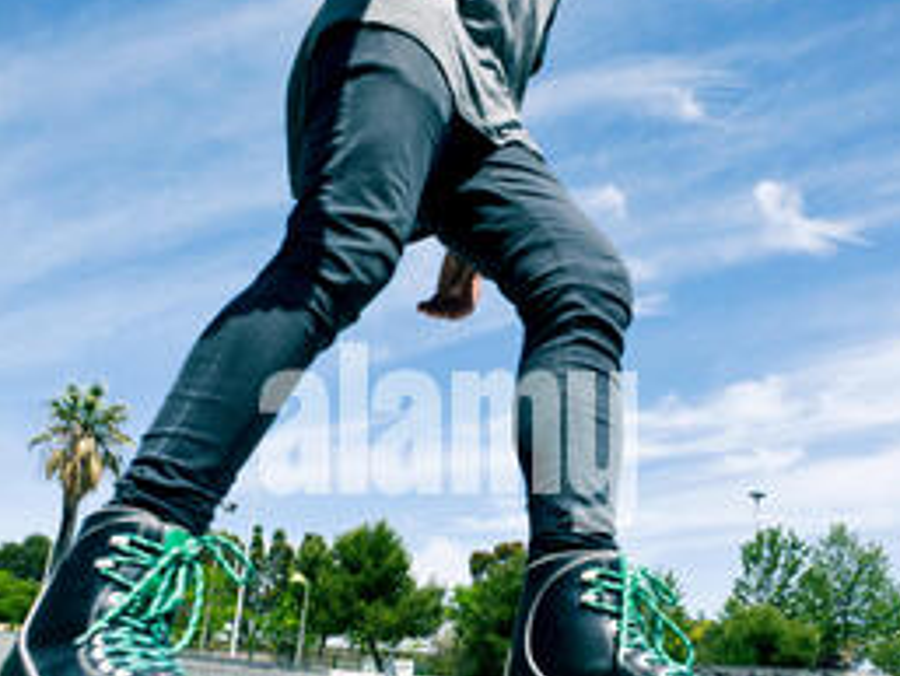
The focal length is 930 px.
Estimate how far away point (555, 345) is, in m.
1.050
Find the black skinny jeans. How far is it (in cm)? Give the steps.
Position in the image: (355, 250)
Edges: (159, 411), (607, 243)
Size in the image = sqrt((607 - 159)**2 + (411 - 243)**2) = 478 px
True size ~ 48.7 cm
Depth = focal length * true size / size in the image = 930 * 48.7 / 478 = 94.8 cm
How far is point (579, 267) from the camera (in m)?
1.070
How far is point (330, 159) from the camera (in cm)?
91.4
